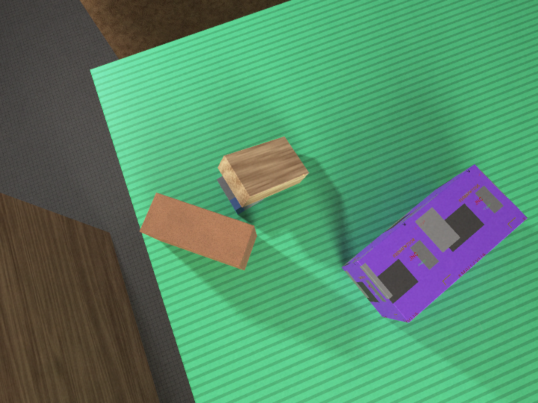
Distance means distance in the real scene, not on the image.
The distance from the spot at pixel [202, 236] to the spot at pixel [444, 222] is 26.2 cm.
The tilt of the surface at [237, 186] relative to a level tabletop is 62°.
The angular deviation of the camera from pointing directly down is 14°.
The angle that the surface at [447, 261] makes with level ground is 0°.
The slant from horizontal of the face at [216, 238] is 0°.
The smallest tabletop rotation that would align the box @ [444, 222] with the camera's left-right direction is 38°.
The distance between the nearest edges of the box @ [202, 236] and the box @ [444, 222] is 11.6 cm.
